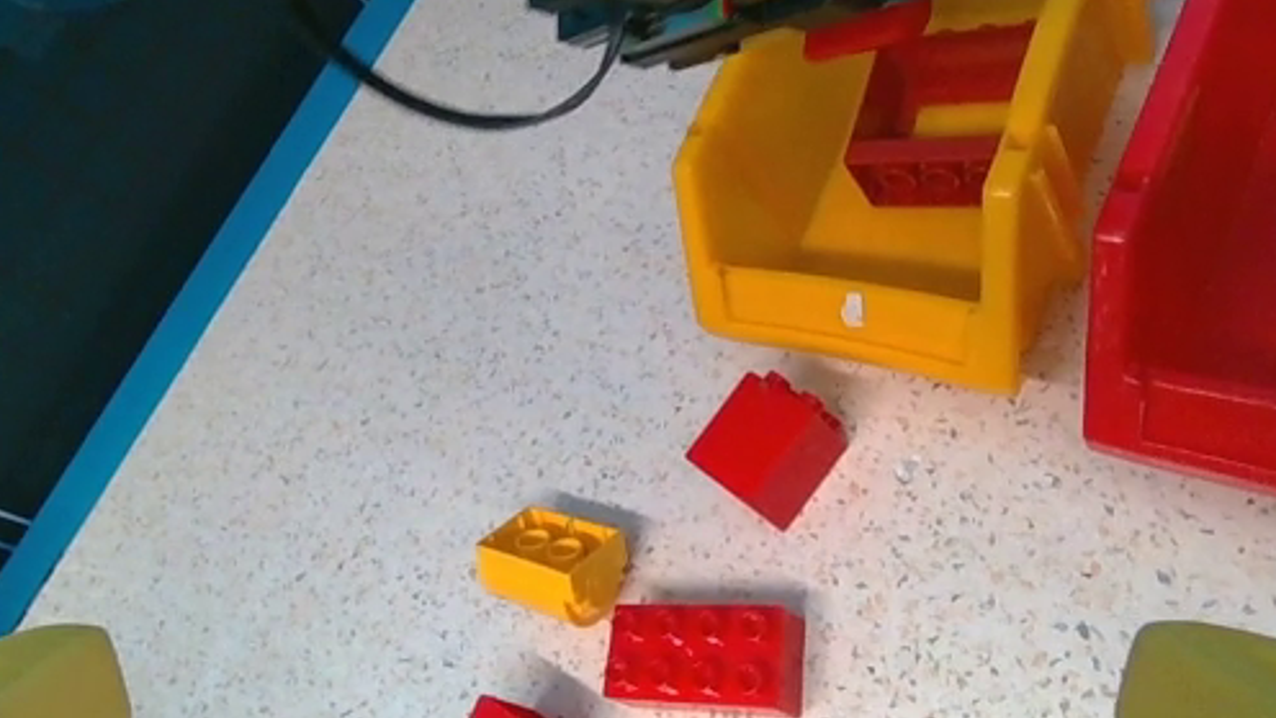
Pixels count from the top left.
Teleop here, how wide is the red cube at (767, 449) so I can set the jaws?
43 mm.
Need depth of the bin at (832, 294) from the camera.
334 mm.
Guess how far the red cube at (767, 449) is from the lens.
335 mm.
